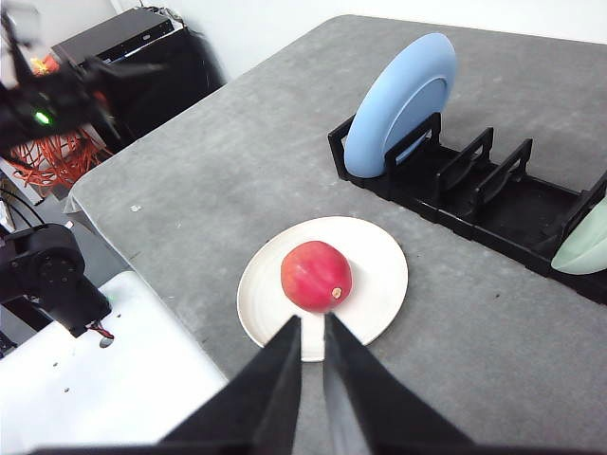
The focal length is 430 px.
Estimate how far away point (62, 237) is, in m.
0.516
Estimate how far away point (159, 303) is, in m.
0.571
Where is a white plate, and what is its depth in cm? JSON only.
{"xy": [374, 255], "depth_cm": 51.4}
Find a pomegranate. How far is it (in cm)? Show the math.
Pixel: (315, 270)
Edge pixels: (290, 251), (340, 301)
Size in the image = sqrt((340 - 290)^2 + (301 - 251)^2) = 71 px
Real size: about 7.7 cm
Depth = focal length * real size / size in the image = 430 * 7.7 / 71 = 46.6 cm
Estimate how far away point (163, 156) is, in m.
0.835
